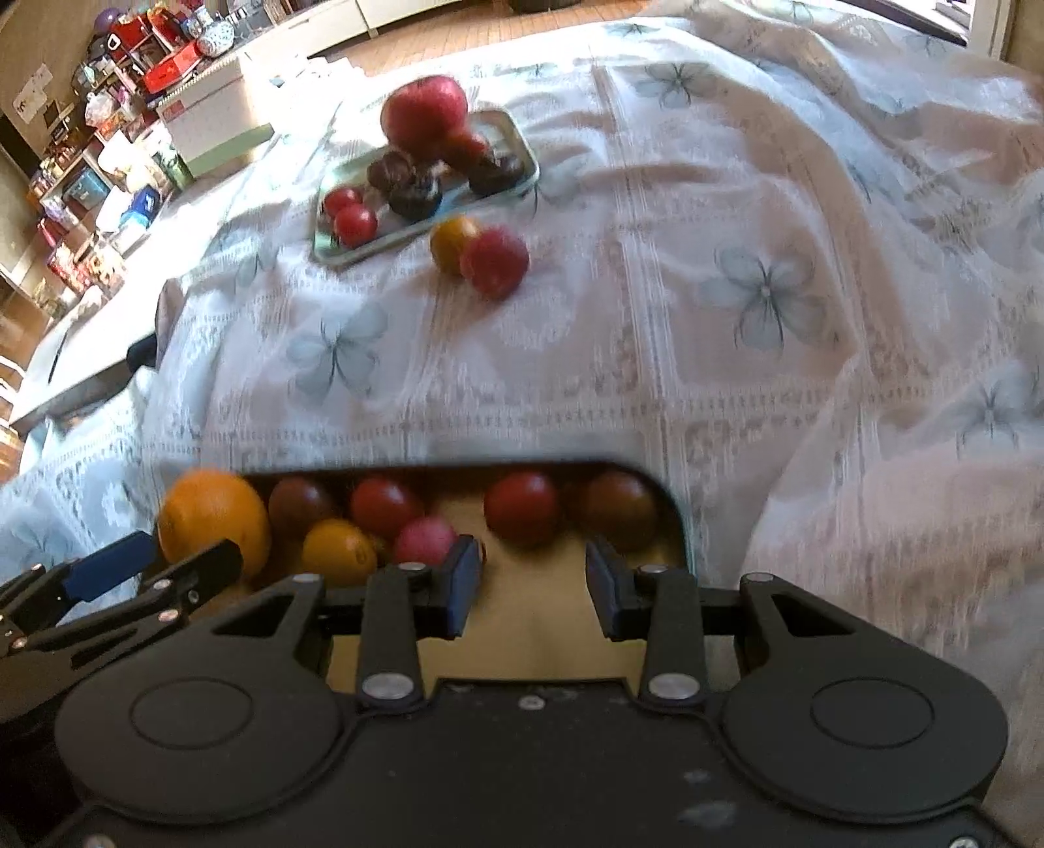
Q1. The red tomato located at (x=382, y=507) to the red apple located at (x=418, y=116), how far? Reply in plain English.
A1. The red apple located at (x=418, y=116) lies at a distance from the red tomato located at (x=382, y=507) of about 0.303m.

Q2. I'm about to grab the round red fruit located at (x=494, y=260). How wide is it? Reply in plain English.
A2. The estimated width of the round red fruit located at (x=494, y=260) is 0.040m.

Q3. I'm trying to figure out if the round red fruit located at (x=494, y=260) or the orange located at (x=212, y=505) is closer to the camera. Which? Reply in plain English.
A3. In the depth comparison of the round red fruit located at (x=494, y=260) and the orange located at (x=212, y=505), the closer one is the orange.

